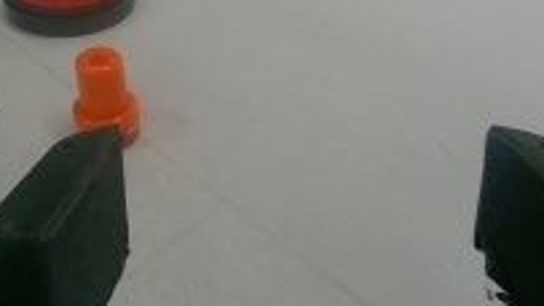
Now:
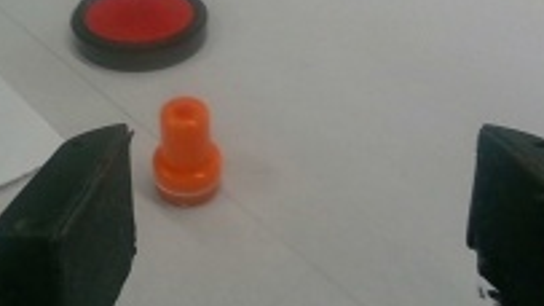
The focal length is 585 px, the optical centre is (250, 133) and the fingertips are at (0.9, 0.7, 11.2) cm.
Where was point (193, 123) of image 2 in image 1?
[107, 70]
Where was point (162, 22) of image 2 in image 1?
out of view
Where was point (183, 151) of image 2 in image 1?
[99, 97]
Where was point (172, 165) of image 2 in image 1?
[90, 111]
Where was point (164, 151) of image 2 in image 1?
[82, 100]
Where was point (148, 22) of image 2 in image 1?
out of view
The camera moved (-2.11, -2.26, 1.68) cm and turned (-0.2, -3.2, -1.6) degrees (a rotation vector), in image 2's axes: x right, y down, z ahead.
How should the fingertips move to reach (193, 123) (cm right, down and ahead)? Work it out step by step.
In image 1: (107, 70)
Lens distortion: small
Without the rotation = (107, 70) rotated by (0.2, 3.2, 1.6) degrees = (143, 65)
Disparity in y = 65 - 123 = -58 px
Pixels from centre = 65 - 133 = -68 px
Depth = (focal length * move down - pixels from centre * move ahead) / disparity = (585 * (-2.26) - (-68) * 1.68) / (-58) = (-1322.1 - (-114.24)) / (-58) = -1207.86 / (-58) = 20.8 cm
Right of the camera = (x - centre x) * depth / focal length = (193 - 250) * 20.8 / 585 = -2.0 cm
Down from the camera = (y - centre y) * depth / focal length = (123 - 133) * 20.8 / 585 = -0.4 cm
Offset = (right, down, depth) - fingertips = (-2.0, -0.4, 20.8) - (0.9, 0.7, 11.2) = (-2.9, -1.1, 9.6) cm
If I closed now, would that point be between the fingertips? no
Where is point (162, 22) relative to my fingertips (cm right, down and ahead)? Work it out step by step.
In image 1: out of view, so can't triangulate
Depth by eye ≈ 29.4 cm
Right of the camera = (x - centre x) * depth / focal length = (162 - 250) * 29.4 / 585 = -4.4 cm
Down from the camera = (y - centre y) * depth / focal length = (22 - 133) * 29.4 / 585 = -5.6 cm
Offset = (right, down, depth) - fingertips = (-4.4, -5.6, 29.4) - (0.9, 0.7, 11.2) = (-5.3, -6.3, 18.2) cm
If I closed now, would that point be between the fingertips? no
